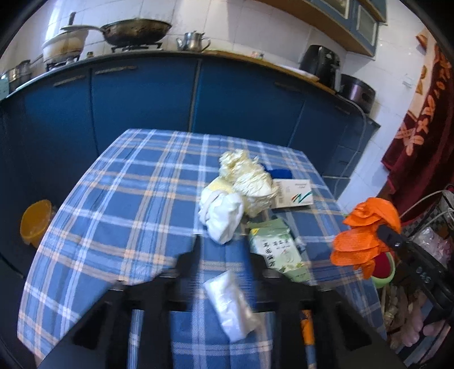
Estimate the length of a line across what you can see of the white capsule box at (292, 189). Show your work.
Physical size ≈ 5.2 cm
Edge pixels: (292, 178), (292, 207)
Size in the image = 207 - 178 = 29 px
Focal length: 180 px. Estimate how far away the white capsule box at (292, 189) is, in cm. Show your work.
Distance from the camera = focal length * physical size / size in the image = 180 * 5.2 / 29 = 32.3 cm
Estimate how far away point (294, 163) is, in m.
0.450
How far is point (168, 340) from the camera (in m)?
0.040
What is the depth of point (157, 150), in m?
0.378
